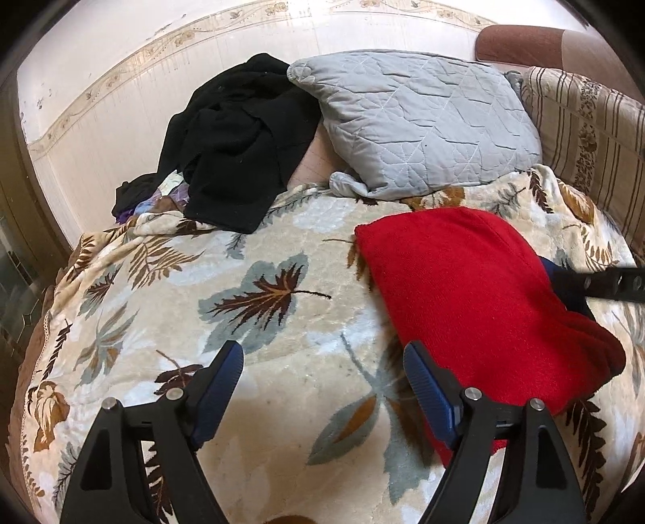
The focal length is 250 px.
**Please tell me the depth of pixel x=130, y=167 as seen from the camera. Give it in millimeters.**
633 mm.

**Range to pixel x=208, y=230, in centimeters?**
Roughly 41.3 cm.

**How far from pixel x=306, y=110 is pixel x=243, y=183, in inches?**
I get 8.2 in.

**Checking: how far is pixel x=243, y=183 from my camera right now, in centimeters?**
About 41.3 cm from the camera.

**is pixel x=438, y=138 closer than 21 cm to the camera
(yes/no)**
no

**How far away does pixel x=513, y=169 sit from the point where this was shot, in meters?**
Depth: 0.384 m.

